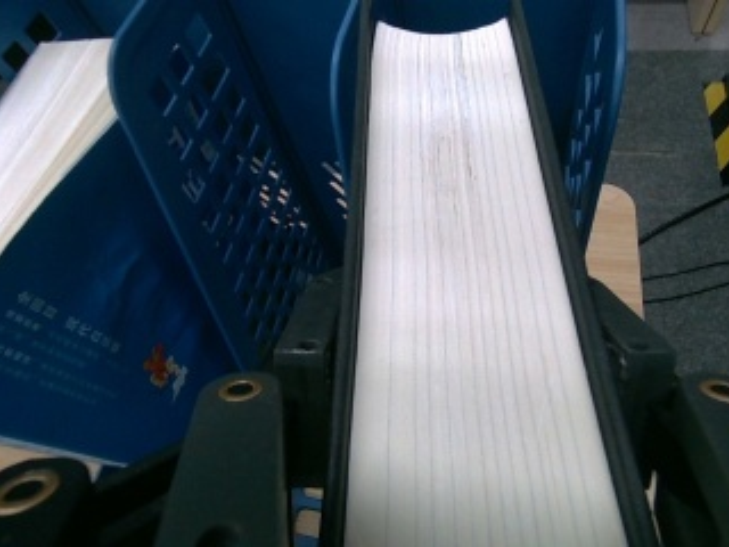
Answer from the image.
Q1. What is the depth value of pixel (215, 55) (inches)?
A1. About 9.1 in.

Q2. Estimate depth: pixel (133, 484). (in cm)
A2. About 6.6 cm.

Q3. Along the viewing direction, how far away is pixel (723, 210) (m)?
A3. About 1.024 m.

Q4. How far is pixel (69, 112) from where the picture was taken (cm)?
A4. About 21.0 cm.

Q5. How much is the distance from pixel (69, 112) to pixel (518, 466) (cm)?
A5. About 22.1 cm.

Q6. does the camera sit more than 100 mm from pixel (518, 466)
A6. No.

